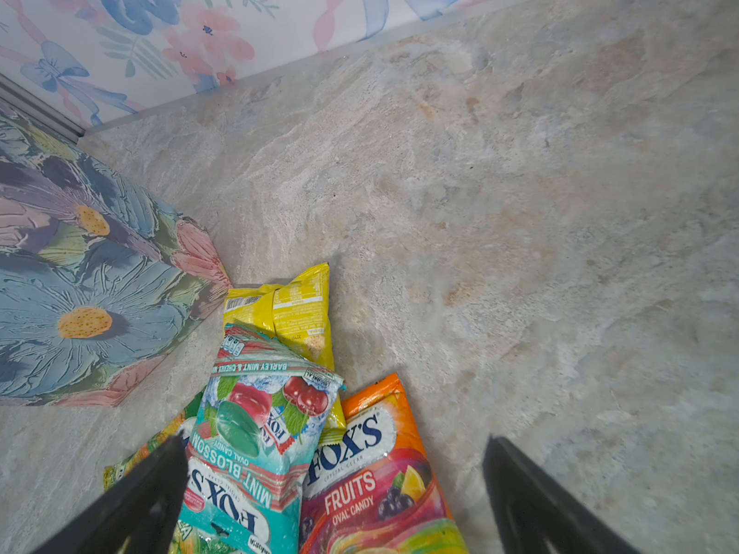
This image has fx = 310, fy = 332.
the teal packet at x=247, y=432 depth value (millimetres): 233
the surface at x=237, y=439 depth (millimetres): 236
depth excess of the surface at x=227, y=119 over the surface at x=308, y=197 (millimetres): 86
